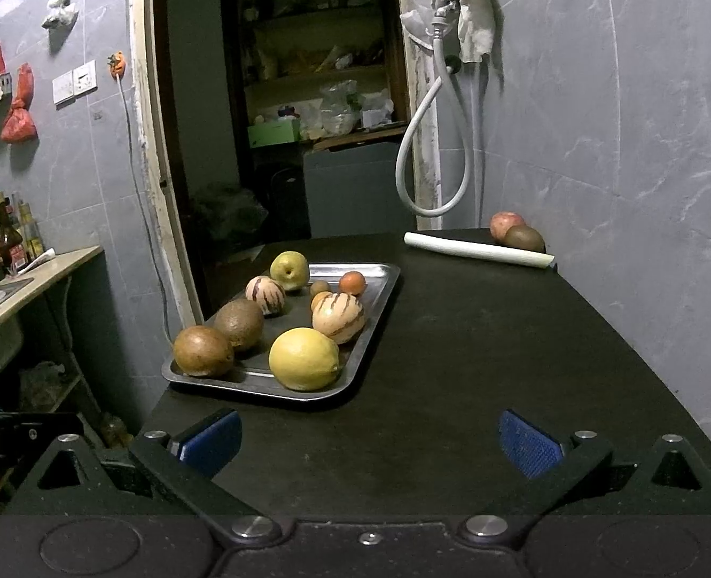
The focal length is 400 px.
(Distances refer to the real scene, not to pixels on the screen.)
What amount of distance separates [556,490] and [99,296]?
4.426 feet

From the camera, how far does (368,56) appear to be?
1.976 m

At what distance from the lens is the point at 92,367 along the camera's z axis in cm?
119.3

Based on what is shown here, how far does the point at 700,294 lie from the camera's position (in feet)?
0.797

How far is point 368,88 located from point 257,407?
2.119m

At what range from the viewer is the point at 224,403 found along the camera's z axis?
0.341 metres

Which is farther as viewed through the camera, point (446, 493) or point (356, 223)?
point (356, 223)

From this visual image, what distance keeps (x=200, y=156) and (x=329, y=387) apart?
2067mm

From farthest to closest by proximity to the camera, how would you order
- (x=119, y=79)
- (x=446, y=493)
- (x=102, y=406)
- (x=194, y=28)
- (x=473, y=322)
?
(x=194, y=28)
(x=102, y=406)
(x=119, y=79)
(x=473, y=322)
(x=446, y=493)

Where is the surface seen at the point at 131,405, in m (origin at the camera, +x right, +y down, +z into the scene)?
(-0.833, 0.418, 1.270)

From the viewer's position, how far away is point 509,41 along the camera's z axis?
578 mm

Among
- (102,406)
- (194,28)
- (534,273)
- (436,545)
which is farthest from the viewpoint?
(194,28)

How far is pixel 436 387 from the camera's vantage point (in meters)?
0.334

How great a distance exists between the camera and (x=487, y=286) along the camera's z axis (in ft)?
1.683

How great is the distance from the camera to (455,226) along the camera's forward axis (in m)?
1.026

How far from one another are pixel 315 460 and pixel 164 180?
3.257ft

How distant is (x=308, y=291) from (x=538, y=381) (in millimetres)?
332

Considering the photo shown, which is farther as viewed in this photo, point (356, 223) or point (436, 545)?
point (356, 223)

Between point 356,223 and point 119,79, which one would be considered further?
point 356,223

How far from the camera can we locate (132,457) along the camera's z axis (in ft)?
0.246

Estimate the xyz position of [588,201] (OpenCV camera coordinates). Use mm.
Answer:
(288, -114, 430)

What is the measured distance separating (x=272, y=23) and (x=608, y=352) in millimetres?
2312

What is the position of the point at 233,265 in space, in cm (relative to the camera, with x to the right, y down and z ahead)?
(-60.6, -12.2, 192.2)
